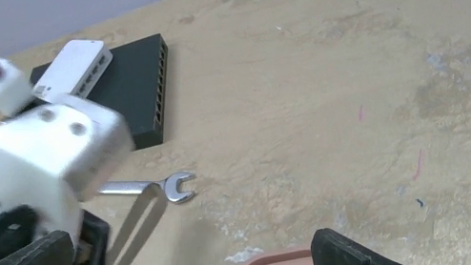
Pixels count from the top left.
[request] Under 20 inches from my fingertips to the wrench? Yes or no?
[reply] Yes.
